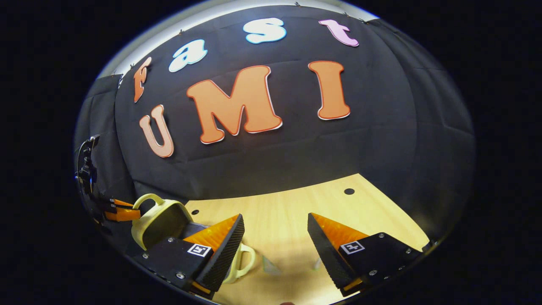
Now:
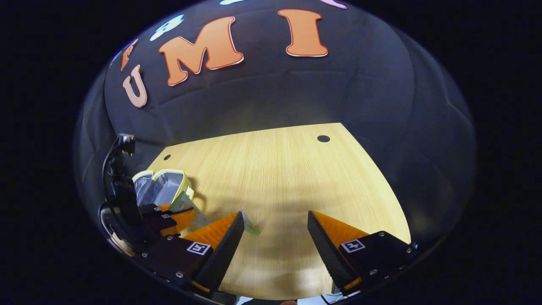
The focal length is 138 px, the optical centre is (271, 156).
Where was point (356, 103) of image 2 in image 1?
[370, 153]
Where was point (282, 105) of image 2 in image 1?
[312, 166]
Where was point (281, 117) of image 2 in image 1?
[311, 176]
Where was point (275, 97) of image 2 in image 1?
[306, 159]
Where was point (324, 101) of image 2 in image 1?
[346, 157]
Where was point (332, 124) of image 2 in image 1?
[352, 176]
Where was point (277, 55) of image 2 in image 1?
[310, 119]
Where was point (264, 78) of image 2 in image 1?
[298, 142]
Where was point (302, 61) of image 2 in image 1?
[330, 123]
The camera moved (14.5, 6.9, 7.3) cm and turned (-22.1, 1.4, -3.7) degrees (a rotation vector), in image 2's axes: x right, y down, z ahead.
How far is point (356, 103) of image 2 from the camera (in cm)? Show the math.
Match in image 1: (370, 153)
Lens distortion: too large to triangulate
Depth by eye: about 52.7 cm
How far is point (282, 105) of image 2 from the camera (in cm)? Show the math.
Match in image 1: (312, 166)
Lens distortion: too large to triangulate
Depth by eye: about 57.4 cm
